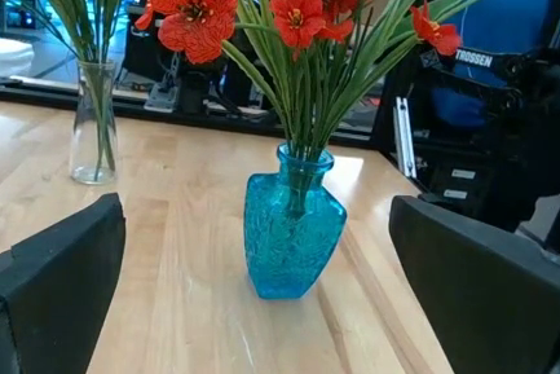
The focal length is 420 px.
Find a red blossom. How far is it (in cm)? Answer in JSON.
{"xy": [296, 7], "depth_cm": 22.8}
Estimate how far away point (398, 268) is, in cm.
43.4
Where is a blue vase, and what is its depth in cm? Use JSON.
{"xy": [292, 215], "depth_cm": 32.0}
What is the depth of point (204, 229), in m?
0.447
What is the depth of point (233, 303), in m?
0.350
